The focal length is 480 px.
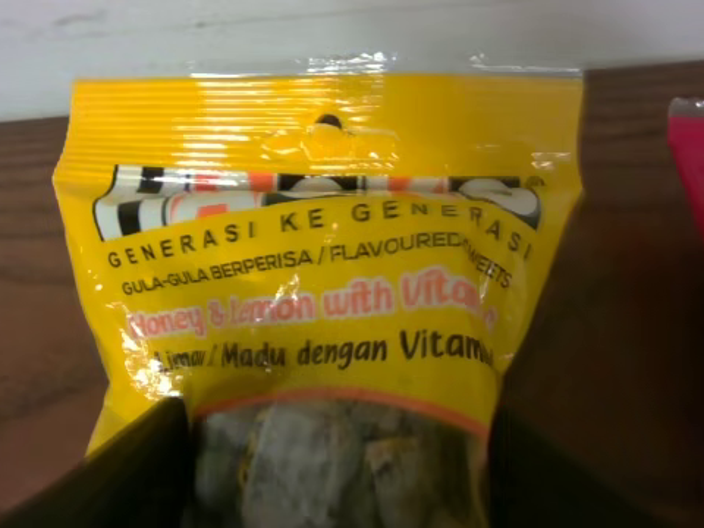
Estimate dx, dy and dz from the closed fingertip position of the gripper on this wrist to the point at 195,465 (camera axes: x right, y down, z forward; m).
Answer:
(-0.020, 0.000, -0.016)

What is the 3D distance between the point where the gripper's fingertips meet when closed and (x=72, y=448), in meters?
0.063

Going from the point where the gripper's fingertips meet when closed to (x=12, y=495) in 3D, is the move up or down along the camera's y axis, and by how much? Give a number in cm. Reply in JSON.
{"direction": "down", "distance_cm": 2.0}

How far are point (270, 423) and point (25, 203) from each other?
11.4 cm

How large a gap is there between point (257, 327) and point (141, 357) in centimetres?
2.3

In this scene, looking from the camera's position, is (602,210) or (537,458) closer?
(537,458)

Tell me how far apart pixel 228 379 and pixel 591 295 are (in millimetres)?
87

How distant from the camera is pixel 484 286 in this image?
8.7 centimetres

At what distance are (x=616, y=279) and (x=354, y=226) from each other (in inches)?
2.86

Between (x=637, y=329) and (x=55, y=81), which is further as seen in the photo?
(x=55, y=81)

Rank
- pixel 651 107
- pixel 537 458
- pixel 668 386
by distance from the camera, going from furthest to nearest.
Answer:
pixel 651 107 > pixel 668 386 > pixel 537 458

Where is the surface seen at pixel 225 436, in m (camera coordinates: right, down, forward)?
(-0.021, 0.028, 0.077)

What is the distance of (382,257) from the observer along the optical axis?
8.3 cm

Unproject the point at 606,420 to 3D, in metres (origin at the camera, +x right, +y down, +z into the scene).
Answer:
(0.055, 0.034, 0.106)

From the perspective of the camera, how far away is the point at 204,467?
77 mm

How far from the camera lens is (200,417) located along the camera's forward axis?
80 millimetres

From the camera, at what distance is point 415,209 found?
8.5cm

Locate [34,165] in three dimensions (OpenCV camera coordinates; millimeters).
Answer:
(-100, -31, 143)

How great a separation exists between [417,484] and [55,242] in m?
0.119

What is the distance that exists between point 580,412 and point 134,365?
0.094m

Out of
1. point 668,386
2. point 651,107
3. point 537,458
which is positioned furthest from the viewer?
point 651,107

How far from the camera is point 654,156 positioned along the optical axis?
13.1 centimetres

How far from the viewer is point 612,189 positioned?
128 mm

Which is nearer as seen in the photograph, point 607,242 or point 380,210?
point 380,210

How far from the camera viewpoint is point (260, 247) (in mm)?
85

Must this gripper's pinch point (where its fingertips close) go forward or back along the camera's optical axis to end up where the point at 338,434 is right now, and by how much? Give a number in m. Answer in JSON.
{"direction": "back", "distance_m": 0.020}

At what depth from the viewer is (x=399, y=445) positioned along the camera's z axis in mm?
74
